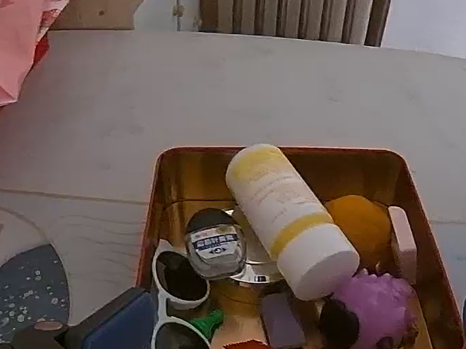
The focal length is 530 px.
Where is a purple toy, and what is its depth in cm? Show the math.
Pixel: (367, 319)
Endpoints: (322, 309), (413, 322)
Apparent size = sqrt((413 - 322)^2 + (322 - 309)^2) = 92 px
Physical size: about 5.5 cm
Depth = focal length * physical size / apparent size = 530 * 5.5 / 92 = 31.7 cm
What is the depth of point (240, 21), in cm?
121.7
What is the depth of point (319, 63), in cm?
61.5
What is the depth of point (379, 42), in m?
1.214
